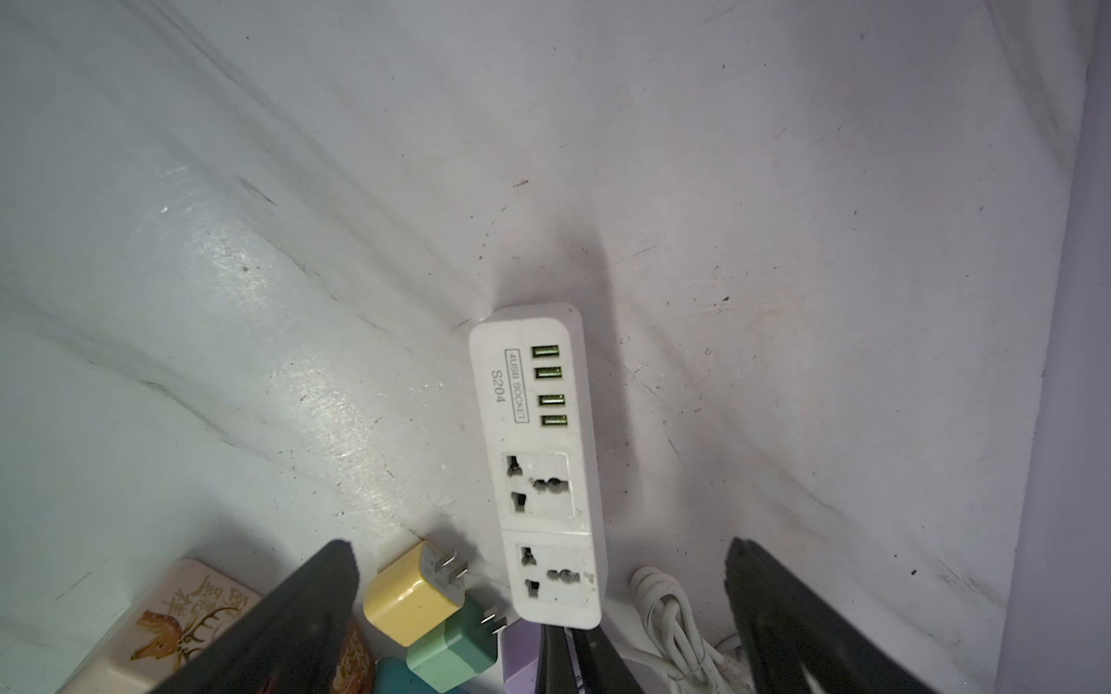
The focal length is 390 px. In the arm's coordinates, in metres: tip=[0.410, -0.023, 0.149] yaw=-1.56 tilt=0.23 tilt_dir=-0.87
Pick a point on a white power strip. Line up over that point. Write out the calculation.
White power strip: pixel (526, 345)
Where the gripper would land: (515, 399)
Gap right in the picture ≈ 0.006 m
Gap up in the picture ≈ 0.024 m
Picture right, in the arm's axes = (cos(yaw), sin(yaw)) = (cos(-1.56), sin(-1.56)) = (0.011, -1.000)
Picture up, in the arm's axes = (-sin(yaw), cos(yaw)) = (1.000, 0.011)
Move = gap right * picture right + gap up * picture up = 0.006 * (0.011, -1.000) + 0.024 * (1.000, 0.011) = (0.024, -0.006) m
Goal = tip + move = (0.410, -0.023) + (0.024, -0.006) = (0.434, -0.029) m
Length of the move = sqrt(0.024^2 + (-0.006)^2) = 0.025 m
Already lined up (within 0.02 m)? 0.025 >= 0.02, so no
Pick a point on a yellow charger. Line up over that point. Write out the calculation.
Yellow charger: pixel (414, 594)
Where the gripper would land: (515, 399)
Gap right in the picture ≈ -0.060 m
Gap up in the picture ≈ -0.123 m
Picture right, in the arm's axes = (cos(yaw), sin(yaw)) = (cos(-1.56), sin(-1.56)) = (0.011, -1.000)
Picture up, in the arm's axes = (-sin(yaw), cos(yaw)) = (1.000, 0.011)
Move = gap right * picture right + gap up * picture up = -0.060 * (0.011, -1.000) + (-0.123) * (1.000, 0.011) = (-0.124, 0.059) m
Goal = tip + move = (0.410, -0.023) + (-0.124, 0.059) = (0.286, 0.036) m
Length of the move = sqrt((-0.124)^2 + 0.059^2) = 0.137 m
Already lined up (within 0.02 m)? 0.137 >= 0.02, so no
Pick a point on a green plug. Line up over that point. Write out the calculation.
Green plug: pixel (453, 652)
Where the gripper would land: (515, 399)
Gap right in the picture ≈ -0.043 m
Gap up in the picture ≈ -0.173 m
Picture right, in the arm's axes = (cos(yaw), sin(yaw)) = (cos(-1.56), sin(-1.56)) = (0.011, -1.000)
Picture up, in the arm's axes = (-sin(yaw), cos(yaw)) = (1.000, 0.011)
Move = gap right * picture right + gap up * picture up = -0.043 * (0.011, -1.000) + (-0.173) * (1.000, 0.011) = (-0.173, 0.041) m
Goal = tip + move = (0.410, -0.023) + (-0.173, 0.041) = (0.237, 0.018) m
Length of the move = sqrt((-0.173)^2 + 0.041^2) = 0.178 m
Already lined up (within 0.02 m)? 0.178 >= 0.02, so no
